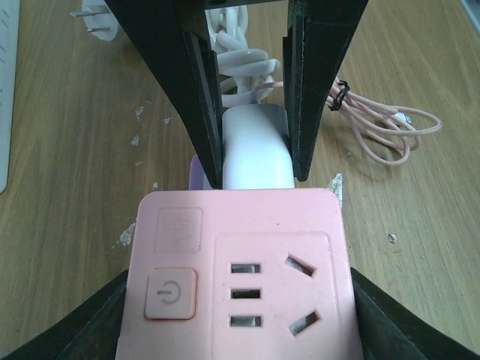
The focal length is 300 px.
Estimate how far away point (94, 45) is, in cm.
24.6
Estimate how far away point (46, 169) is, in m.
0.199
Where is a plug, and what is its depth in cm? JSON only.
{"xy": [255, 150], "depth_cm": 10.9}
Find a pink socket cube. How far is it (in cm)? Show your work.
Location: (240, 278)
Edges: (128, 274), (349, 274)
Size in pixels = 349 − 128 = 221 px
True size ≈ 5.8 cm
Depth = focal length × true size / size in pixels = 300 × 5.8 / 221 = 7.9 cm
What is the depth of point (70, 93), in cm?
22.6
